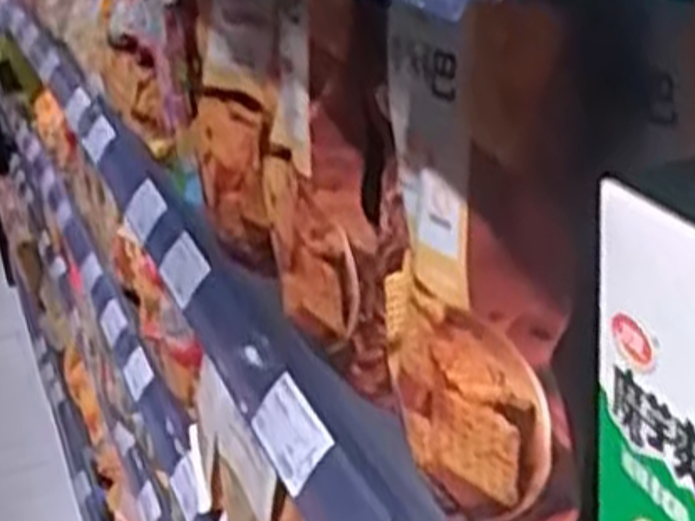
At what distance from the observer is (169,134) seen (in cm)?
112.0

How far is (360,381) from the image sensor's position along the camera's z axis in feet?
2.429

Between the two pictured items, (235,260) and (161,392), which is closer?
(235,260)

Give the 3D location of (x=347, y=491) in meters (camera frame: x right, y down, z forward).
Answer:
(0.000, 0.126, 0.704)

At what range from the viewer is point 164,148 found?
1155 millimetres

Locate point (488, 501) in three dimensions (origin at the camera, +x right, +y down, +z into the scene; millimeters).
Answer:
(61, 105, 559)

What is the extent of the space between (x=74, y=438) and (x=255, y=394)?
2.149 metres

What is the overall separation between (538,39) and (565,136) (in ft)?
0.118

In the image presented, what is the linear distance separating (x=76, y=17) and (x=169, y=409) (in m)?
0.609

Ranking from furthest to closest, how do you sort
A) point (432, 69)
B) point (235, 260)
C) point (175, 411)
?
1. point (175, 411)
2. point (235, 260)
3. point (432, 69)

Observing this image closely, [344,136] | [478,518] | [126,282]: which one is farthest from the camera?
[126,282]

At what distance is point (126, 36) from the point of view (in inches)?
49.51

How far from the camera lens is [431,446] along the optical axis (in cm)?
57.4

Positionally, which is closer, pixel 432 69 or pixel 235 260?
pixel 432 69

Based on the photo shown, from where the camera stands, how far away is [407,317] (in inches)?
22.64

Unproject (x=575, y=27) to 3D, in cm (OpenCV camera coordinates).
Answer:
(7.8, -8.0, 44.9)

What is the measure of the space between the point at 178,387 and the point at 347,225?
2.360 ft

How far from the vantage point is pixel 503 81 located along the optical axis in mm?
480

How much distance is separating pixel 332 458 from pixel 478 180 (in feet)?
0.831

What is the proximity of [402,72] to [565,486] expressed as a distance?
0.186 meters

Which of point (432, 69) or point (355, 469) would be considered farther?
point (355, 469)

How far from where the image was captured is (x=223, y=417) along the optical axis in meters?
1.134

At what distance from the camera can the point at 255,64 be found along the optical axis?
879 mm
